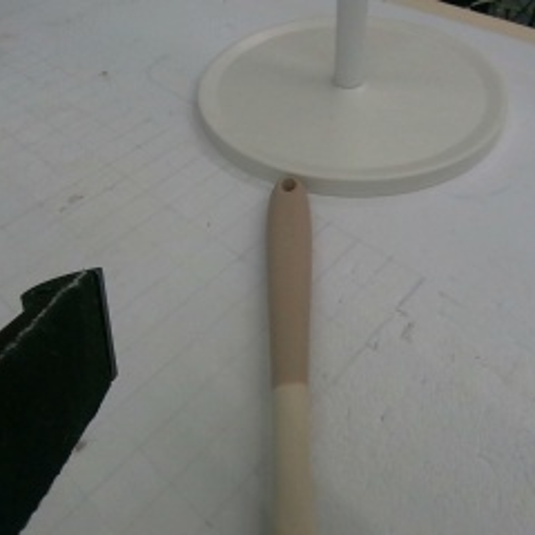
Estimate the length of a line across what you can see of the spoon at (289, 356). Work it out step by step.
Physical size ~ 1.5 cm
Endpoints: (270, 357), (307, 356)
Size in pixels = sqrt((307 - 270)**2 + (357 - 356)**2) = 37 px
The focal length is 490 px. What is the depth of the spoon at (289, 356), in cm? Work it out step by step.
Depth = focal length * physical size / size in pixels = 490 * 1.5 / 37 = 19.9 cm
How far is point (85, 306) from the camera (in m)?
0.09
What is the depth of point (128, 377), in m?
0.20
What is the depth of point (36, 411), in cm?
6.9
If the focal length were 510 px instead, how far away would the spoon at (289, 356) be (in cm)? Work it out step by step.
Depth = focal length * physical size / size in pixels = 510 * 1.5 / 37 = 20.7 cm
